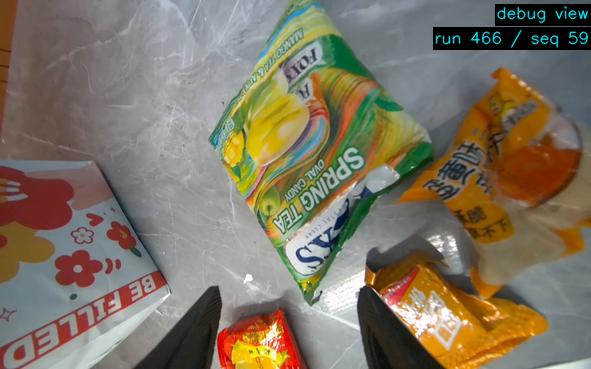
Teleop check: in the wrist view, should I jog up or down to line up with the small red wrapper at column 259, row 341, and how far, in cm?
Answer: The up/down move of the end effector in its own frame that lines it up with the small red wrapper at column 259, row 341 is 10.3 cm down.
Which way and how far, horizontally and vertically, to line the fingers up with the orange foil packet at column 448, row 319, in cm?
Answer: Along its own axes, the gripper should go toward the orange foil packet at column 448, row 319 by 8.5 cm right and 2.3 cm down.
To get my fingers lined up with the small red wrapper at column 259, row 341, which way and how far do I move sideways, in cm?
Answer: The arm's lateral step to align the jaws with the small red wrapper at column 259, row 341 is 2.3 cm left.
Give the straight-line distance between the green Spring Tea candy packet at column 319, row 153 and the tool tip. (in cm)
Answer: The Euclidean distance from the gripper fingertips to the green Spring Tea candy packet at column 319, row 153 is 7.1 cm.
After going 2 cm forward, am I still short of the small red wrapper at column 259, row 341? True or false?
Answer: True
